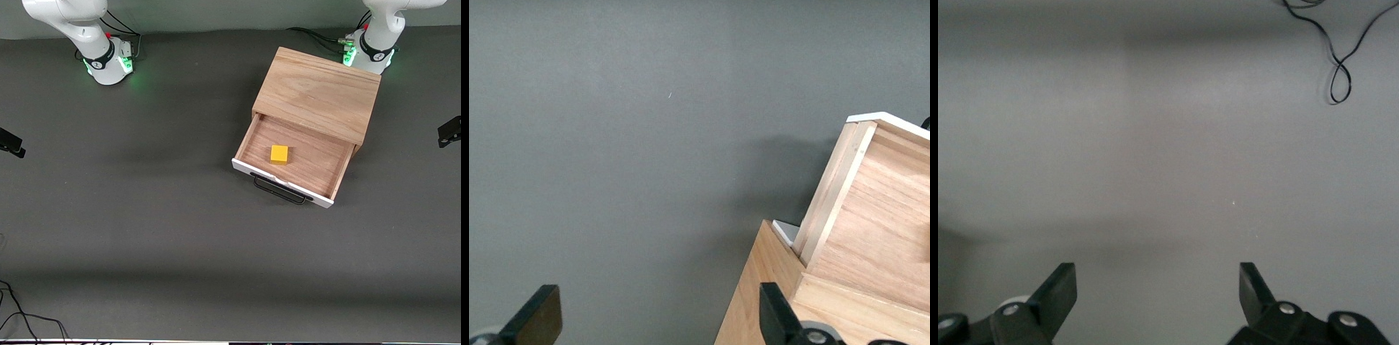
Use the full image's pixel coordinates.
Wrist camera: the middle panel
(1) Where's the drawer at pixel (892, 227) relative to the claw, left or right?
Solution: Relative to the end effector, the drawer at pixel (892, 227) falls on the right.
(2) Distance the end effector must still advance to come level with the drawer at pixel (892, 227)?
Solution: The forward offset of the drawer at pixel (892, 227) from the gripper's fingertips along the tool axis is 276 mm.
